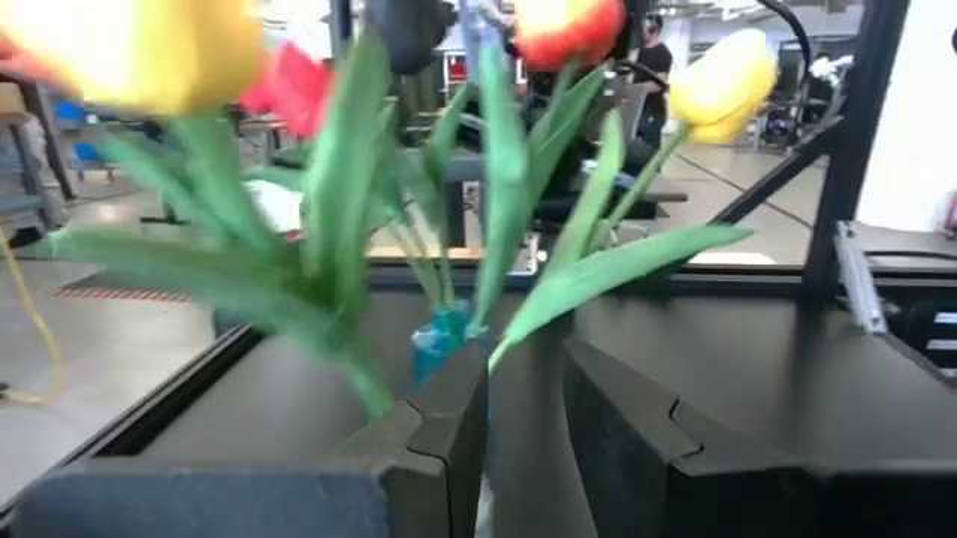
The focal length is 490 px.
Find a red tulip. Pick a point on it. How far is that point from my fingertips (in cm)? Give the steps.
Where the fingertips would meet: pixel (527, 357), depth ≈ 11.0 cm
Red tulip: pixel (290, 91), depth ≈ 22.6 cm
Ahead = object depth − fingertip depth = 22.6 − 11.0 = 11.6 cm
Right of the fingertips ≈ -10.0 cm
Down from the fingertips ≈ -10.4 cm
Straight-line distance = √(ahead² + right² + down²) = √(11.6² + (-10.0)² + (-10.4)²) = 18.5 cm
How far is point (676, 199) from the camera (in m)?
1.020
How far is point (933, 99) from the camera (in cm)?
309.9
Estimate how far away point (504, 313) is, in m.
0.634
